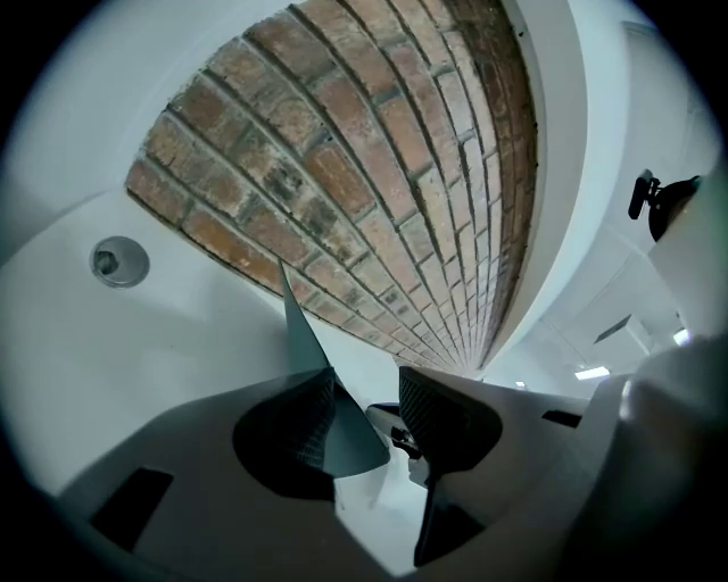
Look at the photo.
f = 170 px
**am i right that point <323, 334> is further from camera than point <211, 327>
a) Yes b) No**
a

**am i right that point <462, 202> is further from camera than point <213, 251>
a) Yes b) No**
a

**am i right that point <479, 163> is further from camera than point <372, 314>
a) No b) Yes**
a

